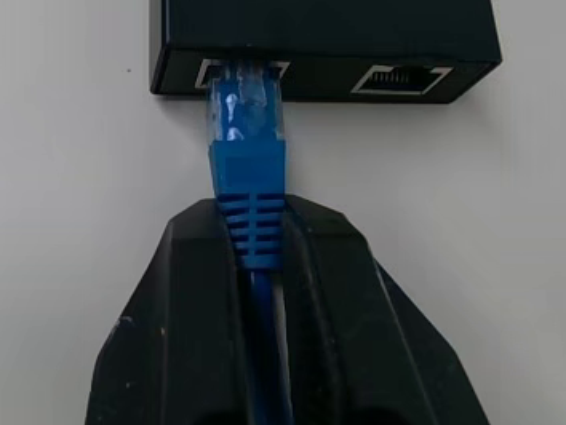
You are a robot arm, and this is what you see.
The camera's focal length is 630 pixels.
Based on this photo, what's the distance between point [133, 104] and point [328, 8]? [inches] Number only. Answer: 1.4
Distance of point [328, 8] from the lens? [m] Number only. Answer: 0.096
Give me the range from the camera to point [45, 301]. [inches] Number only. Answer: 3.7
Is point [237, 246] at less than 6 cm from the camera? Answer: No
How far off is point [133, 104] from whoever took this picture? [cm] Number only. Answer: 10.4
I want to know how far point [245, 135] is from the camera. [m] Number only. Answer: 0.093
